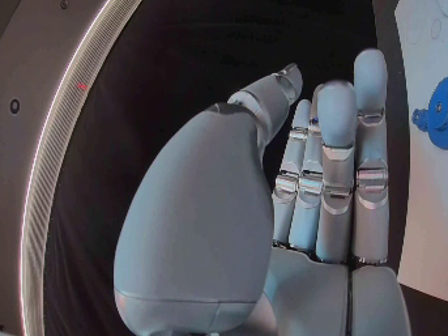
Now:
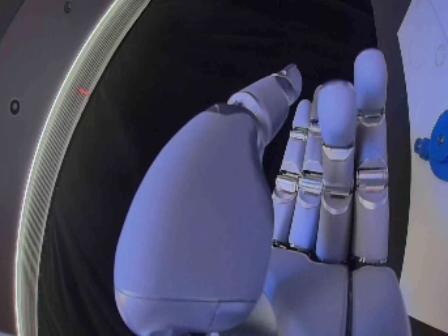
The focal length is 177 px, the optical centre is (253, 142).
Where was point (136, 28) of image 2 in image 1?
[134, 20]
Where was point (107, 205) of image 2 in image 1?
[110, 198]
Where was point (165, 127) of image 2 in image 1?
[165, 116]
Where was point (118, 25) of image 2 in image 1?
[115, 19]
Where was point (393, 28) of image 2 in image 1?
[390, 7]
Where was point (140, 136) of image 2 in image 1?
[141, 127]
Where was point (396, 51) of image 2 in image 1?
[393, 31]
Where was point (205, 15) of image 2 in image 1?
[203, 4]
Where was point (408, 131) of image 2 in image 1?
[406, 104]
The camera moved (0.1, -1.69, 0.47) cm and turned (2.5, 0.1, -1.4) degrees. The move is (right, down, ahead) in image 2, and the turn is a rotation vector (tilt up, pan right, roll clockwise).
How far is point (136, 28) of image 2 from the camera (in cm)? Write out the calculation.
Same point in image 1: (134, 20)
Lens distortion: too large to triangulate
Depth by eye ≈ 109.3 cm
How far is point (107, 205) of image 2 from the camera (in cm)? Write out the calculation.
Same point in image 1: (110, 198)
Lens distortion: too large to triangulate
Depth by eye ≈ 70.8 cm
